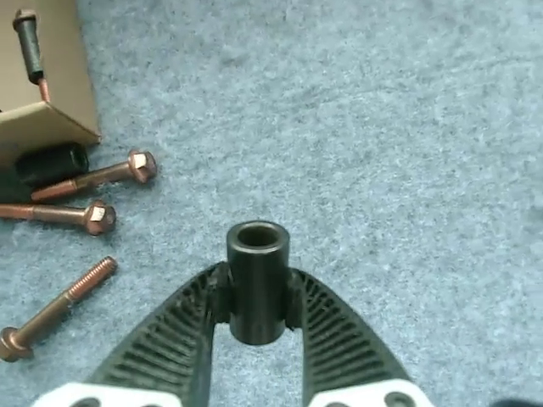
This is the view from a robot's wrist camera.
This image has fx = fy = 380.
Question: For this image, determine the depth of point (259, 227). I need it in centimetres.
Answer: Roughly 11.8 cm.

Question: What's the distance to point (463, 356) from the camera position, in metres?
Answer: The depth is 0.207 m.

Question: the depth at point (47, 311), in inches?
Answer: The depth is 8.3 in.

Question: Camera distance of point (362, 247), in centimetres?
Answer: The camera is 21.8 cm from point (362, 247).

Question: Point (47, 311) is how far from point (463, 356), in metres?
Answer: Estimated: 0.227 m.

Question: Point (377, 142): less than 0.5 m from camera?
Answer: yes

